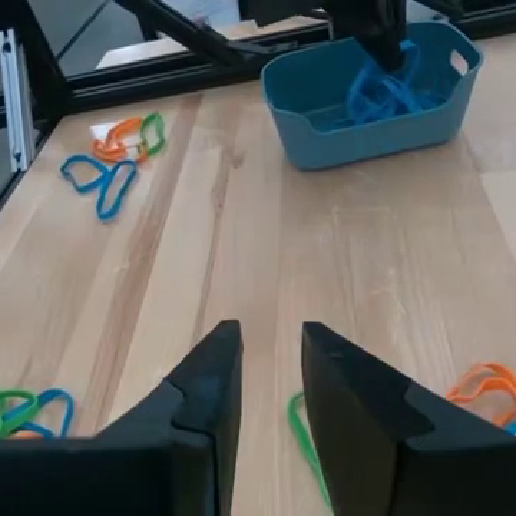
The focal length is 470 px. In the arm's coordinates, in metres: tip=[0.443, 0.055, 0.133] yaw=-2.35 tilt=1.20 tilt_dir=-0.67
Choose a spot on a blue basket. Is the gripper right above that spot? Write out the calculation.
Blue basket: pixel (308, 76)
Going straight down, the gripper lands: below the picture
Offset right in the picture ≈ 0.035 m
Offset up in the picture ≈ 0.336 m
Picture right, in the arm's axes = (cos(yaw), sin(yaw)) = (cos(-2.35), sin(-2.35)) = (-0.703, -0.711)
Picture up, in the arm's axes = (-sin(yaw), cos(yaw)) = (0.711, -0.703)
Move = offset right × picture right + offset up × picture up = 0.035 × (-0.703, -0.711) + 0.336 × (0.711, -0.703) = (0.214, -0.261) m
Target = tip + move = (0.443, 0.055) + (0.214, -0.261) = (0.657, -0.206) m
Length of the move = √(0.214² + (-0.261)²) = 0.338 m
Lined up (within 0.02 m)? 0.338 ≥ 0.02, so no
